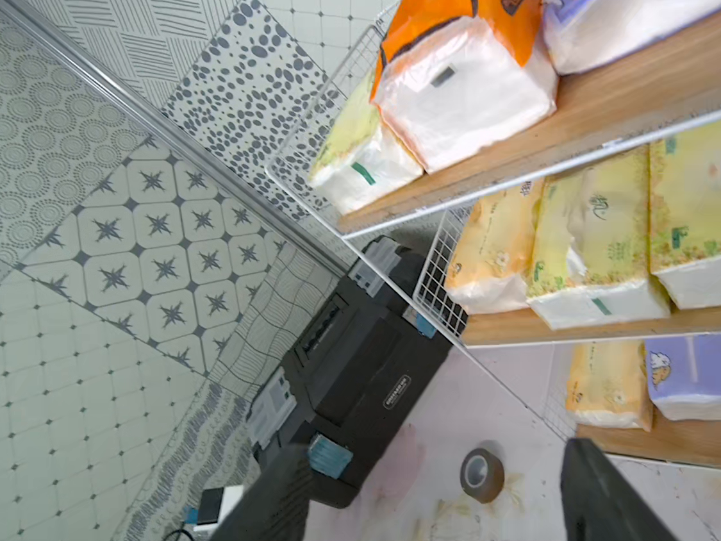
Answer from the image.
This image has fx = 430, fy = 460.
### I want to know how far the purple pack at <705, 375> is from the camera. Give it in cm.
38.5 centimeters.

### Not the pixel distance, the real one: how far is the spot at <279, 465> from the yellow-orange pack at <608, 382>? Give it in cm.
49.4 centimeters.

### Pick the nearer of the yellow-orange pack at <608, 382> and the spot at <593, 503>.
The spot at <593, 503>.

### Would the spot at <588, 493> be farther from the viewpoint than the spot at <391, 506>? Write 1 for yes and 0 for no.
0

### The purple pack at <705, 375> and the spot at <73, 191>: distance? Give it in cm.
95.0 centimeters.

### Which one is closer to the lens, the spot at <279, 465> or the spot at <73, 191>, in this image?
The spot at <279, 465>.

